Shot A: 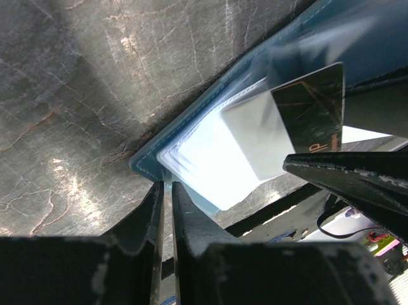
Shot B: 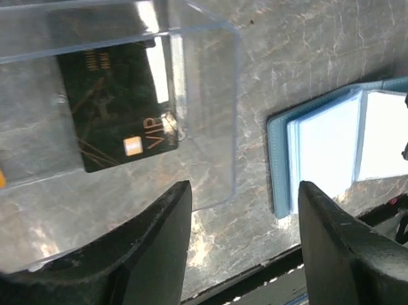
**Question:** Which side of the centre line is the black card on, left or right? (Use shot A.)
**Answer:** Right

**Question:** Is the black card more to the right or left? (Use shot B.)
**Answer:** Left

